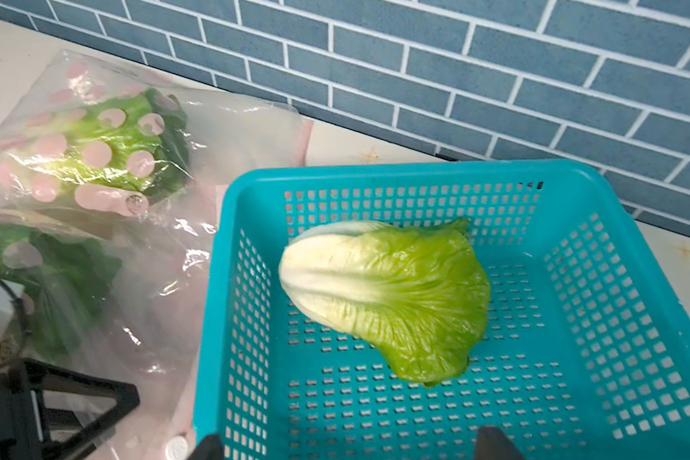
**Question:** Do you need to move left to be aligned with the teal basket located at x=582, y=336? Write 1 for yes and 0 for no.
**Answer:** 0

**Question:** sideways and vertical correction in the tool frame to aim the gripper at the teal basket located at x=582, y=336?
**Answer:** It's 222 mm to the right and 192 mm down.

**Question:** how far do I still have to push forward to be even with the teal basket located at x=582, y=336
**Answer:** 244 mm in the pointing direction.

